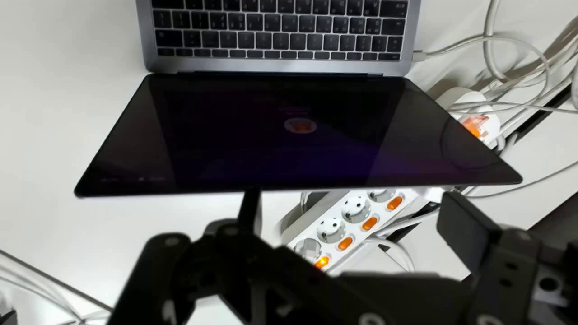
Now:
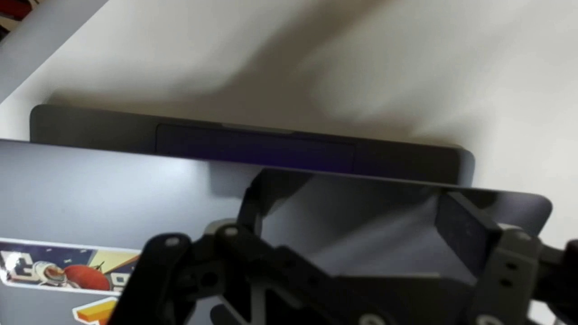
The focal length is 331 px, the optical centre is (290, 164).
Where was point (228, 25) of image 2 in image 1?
out of view
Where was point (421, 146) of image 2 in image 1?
out of view
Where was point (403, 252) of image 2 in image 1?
out of view
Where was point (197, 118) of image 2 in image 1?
out of view
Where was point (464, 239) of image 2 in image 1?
on the gripper
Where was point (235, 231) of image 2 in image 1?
on the gripper
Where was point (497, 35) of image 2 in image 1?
out of view
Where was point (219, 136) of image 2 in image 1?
out of view
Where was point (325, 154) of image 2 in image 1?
out of view
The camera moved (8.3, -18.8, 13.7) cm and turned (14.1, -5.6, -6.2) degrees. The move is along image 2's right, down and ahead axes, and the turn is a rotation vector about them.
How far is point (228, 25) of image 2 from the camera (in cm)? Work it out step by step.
Same point in image 1: out of view, so can't triangulate
Depth ~ 21.8 cm
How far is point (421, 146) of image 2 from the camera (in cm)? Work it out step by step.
Same point in image 1: out of view, so can't triangulate
Depth ~ 22.5 cm
